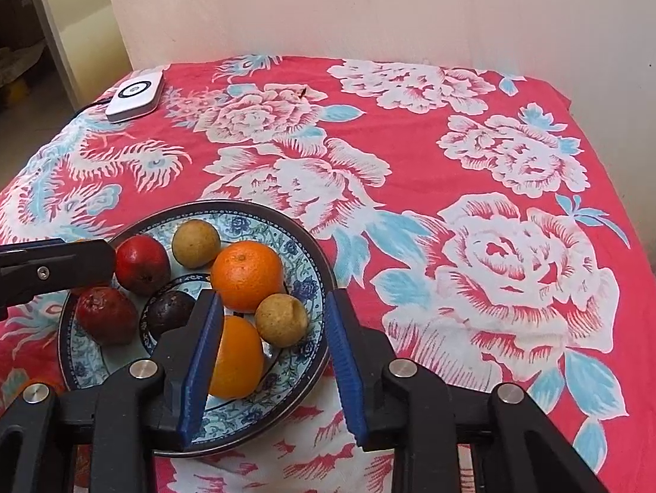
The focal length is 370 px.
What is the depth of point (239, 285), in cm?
15.9
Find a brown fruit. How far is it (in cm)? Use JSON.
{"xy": [197, 244], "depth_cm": 18.9}
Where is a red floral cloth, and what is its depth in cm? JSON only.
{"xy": [475, 231], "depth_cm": 19.6}
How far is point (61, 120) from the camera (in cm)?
180.5
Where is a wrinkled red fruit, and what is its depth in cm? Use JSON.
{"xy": [108, 316], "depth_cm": 15.3}
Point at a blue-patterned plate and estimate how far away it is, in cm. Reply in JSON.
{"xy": [293, 371], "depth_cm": 14.6}
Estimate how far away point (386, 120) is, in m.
0.296
